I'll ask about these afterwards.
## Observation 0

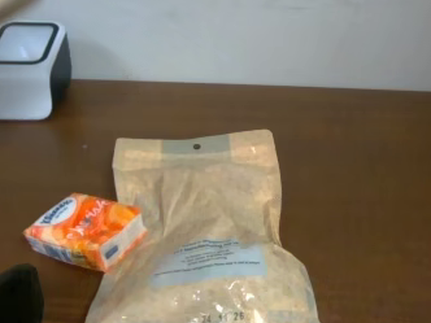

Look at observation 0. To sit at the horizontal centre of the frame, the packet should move right.
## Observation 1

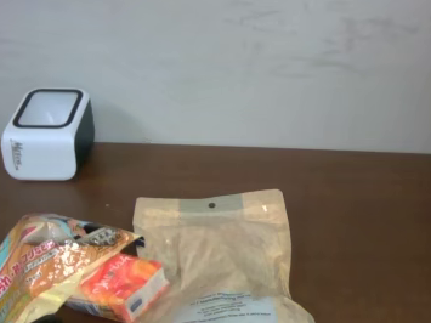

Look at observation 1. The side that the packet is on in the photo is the left.
